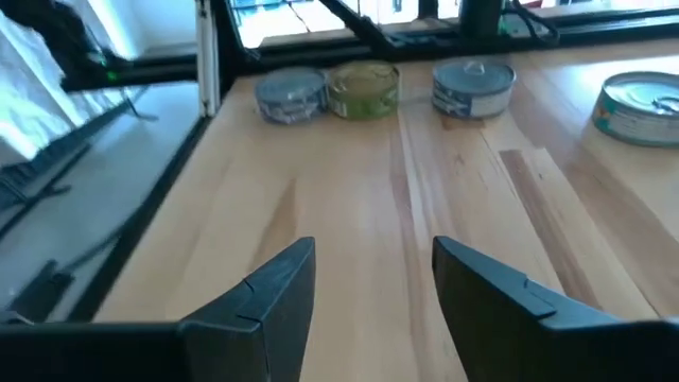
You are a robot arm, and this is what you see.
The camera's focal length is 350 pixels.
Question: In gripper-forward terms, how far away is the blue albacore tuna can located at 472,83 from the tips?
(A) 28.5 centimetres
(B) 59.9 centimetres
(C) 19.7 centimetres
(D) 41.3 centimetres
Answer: (A) 28.5 centimetres

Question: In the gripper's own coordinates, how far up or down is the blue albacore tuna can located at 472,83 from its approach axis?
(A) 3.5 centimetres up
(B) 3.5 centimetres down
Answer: (A) 3.5 centimetres up

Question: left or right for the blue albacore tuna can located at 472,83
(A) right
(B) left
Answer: (A) right

